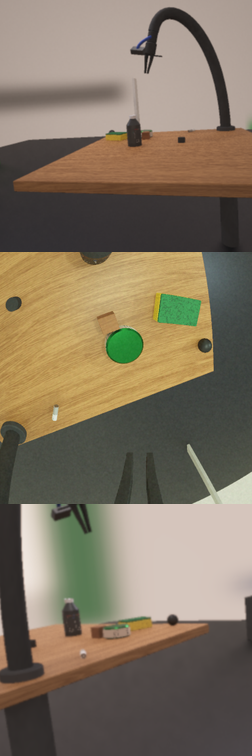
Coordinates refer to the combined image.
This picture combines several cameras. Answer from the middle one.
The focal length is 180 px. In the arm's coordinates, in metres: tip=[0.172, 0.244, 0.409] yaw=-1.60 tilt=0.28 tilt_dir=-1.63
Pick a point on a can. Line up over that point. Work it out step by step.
Can: pixel (124, 344)
Where the gripper would land: (103, 335)
Offset right in the picture ≈ 0.042 m
Offset up in the picture ≈ -0.016 m
Picture right, in the arm's axes = (cos(yaw), sin(yaw)) = (cos(-1.60), sin(-1.60)) = (-0.029, -1.000)
Picture up, in the arm's axes = (-sin(yaw), cos(yaw)) = (1.000, -0.029)
Move = offset right · picture right + offset up · picture up = 0.042 · (-0.029, -1.000) + (-0.016) · (1.000, -0.029) = (-0.017, -0.042) m
New position = tip + move = (0.172, 0.244) + (-0.017, -0.042) = (0.155, 0.202) m
Distance to move = √((-0.017)² + (-0.042)²) = 0.045 m
Lined up before the move (within 0.02 m)? 0.045 ≥ 0.02, so no
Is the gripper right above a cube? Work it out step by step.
Cube: pixel (108, 323)
Where the gripper would land: (103, 335)
Offset right in the picture ≈ 0.010 m
Offset up in the picture ≈ 0.036 m
Picture right, in the arm's axes = (cos(yaw), sin(yaw)) = (cos(-1.60), sin(-1.60)) = (-0.029, -1.000)
Picture up, in the arm's axes = (-sin(yaw), cos(yaw)) = (1.000, -0.029)
Move = offset right · picture right + offset up · picture up = 0.010 · (-0.029, -1.000) + 0.036 · (1.000, -0.029) = (0.036, -0.011) m
New position = tip + move = (0.172, 0.244) + (0.036, -0.011) = (0.208, 0.233) m
Distance to move = √(0.036² + (-0.011)²) = 0.038 m
Lined up (within 0.02 m)? 0.038 ≥ 0.02, so no
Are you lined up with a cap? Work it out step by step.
Cap: pixel (14, 303)
Where the gripper would land: (103, 335)
Offset right in the picture ≈ -0.184 m
Offset up in the picture ≈ 0.110 m
Picture right, in the arm's axes = (cos(yaw), sin(yaw)) = (cos(-1.60), sin(-1.60)) = (-0.029, -1.000)
Picture up, in the arm's axes = (-sin(yaw), cos(yaw)) = (1.000, -0.029)
Move = offset right · picture right + offset up · picture up = -0.184 · (-0.029, -1.000) + 0.110 · (1.000, -0.029) = (0.115, 0.181) m
New position = tip + move = (0.172, 0.244) + (0.115, 0.181) = (0.287, 0.425) m
Distance to move = √(0.115² + 0.181²) = 0.214 m
Lined up (within 0.02 m)? 0.214 ≥ 0.02, so no
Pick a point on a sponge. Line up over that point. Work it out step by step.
Sponge: pixel (176, 310)
Where the gripper would land: (103, 335)
Offset right in the picture ≈ 0.157 m
Offset up in the picture ≈ 0.061 m
Picture right, in the arm's axes = (cos(yaw), sin(yaw)) = (cos(-1.60), sin(-1.60)) = (-0.029, -1.000)
Picture up, in the arm's axes = (-sin(yaw), cos(yaw)) = (1.000, -0.029)
Move = offset right · picture right + offset up · picture up = 0.157 · (-0.029, -1.000) + 0.061 · (1.000, -0.029) = (0.056, -0.159) m
New position = tip + move = (0.172, 0.244) + (0.056, -0.159) = (0.228, 0.085) m
Distance to move = √(0.056² + (-0.159)²) = 0.169 m
Lined up before the move (within 0.02 m)? 0.169 ≥ 0.02, so no
